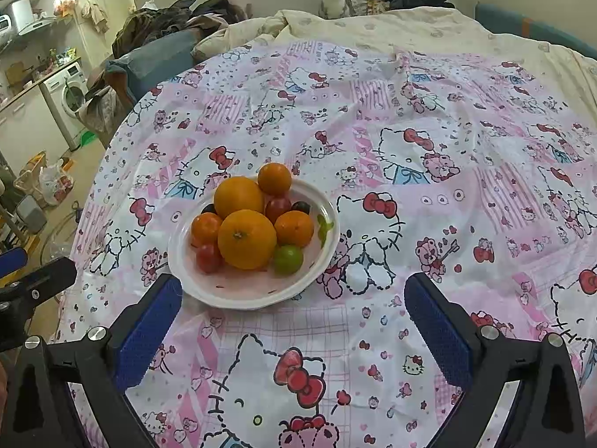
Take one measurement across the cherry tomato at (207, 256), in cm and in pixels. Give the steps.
Actual size: about 3.2 cm
Edges: (202, 245), (214, 272)
Size in pixels = sqrt((214 - 202)^2 + (272 - 245)^2) = 30 px
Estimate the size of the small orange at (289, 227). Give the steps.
Actual size: about 4.2 cm
Edges: (274, 225), (313, 231)
Size in pixels = sqrt((313 - 274)^2 + (231 - 225)^2) = 39 px
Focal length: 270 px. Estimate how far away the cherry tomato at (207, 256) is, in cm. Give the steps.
Distance from the camera = focal length * actual size / size in pixels = 270 * 3.2 / 30 = 28.8 cm
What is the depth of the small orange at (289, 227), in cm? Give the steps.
Distance from the camera = focal length * actual size / size in pixels = 270 * 4.2 / 39 = 29.1 cm
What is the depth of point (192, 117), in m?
0.531
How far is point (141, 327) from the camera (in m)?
0.075
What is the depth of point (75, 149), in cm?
201.6
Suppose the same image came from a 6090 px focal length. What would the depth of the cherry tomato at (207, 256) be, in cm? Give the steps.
Distance from the camera = focal length * actual size / size in pixels = 6090 * 3.2 / 30 = 649.6 cm
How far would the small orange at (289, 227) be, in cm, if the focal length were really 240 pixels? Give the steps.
Distance from the camera = focal length * actual size / size in pixels = 240 * 4.2 / 39 = 25.8 cm
